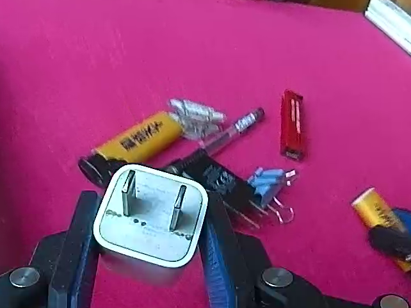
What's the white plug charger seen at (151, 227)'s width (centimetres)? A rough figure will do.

The physical width of the white plug charger seen at (151, 227) comes out to 3cm.

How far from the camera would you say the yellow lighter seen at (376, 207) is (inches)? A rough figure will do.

The range from the camera to the yellow lighter seen at (376, 207) is 9in.

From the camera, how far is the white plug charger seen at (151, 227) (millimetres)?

The camera sees the white plug charger seen at (151, 227) at a depth of 98mm.

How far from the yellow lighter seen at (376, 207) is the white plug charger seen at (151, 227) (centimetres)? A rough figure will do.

The distance from the white plug charger seen at (151, 227) to the yellow lighter seen at (376, 207) is 22cm.

